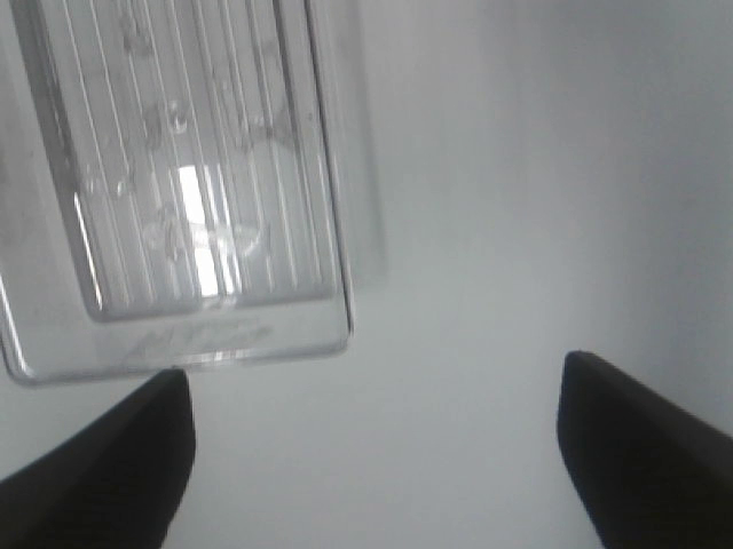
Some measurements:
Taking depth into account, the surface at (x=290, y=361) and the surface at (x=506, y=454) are 11.8 cm apart.
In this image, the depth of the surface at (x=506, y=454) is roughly 28.8 cm.
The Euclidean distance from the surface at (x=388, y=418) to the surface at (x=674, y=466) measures 21.2 cm.
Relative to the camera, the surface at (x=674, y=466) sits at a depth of 8.1 cm.
